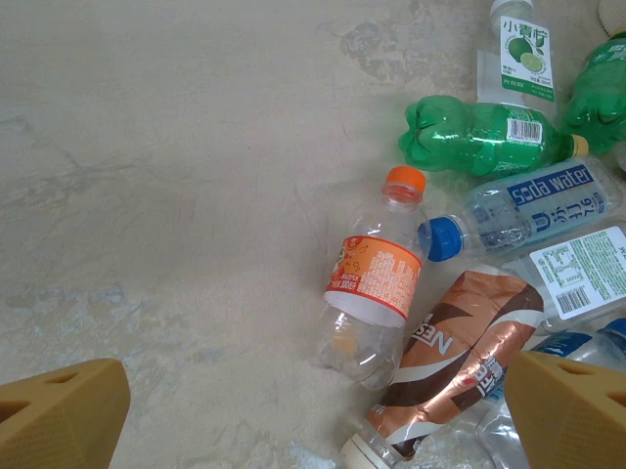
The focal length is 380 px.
With the orange-capped bottle at (377, 283) as the reference, is the green bottle at (479, 137) to its left or right in the image? Answer: Right.
Horizontally in the frame, is the hand to the right or left of the brown-labelled bottle at (460, 362)? Answer: Left.
If the robot picked up the green bottle at (479, 137) and carried it over to the orange-capped bottle at (377, 283), would it move up or down in the image? Answer: Down.
To reach the brown-labelled bottle at (460, 362), which vertical direction in the picture must the orange-capped bottle at (377, 283) travel? Answer: Down.
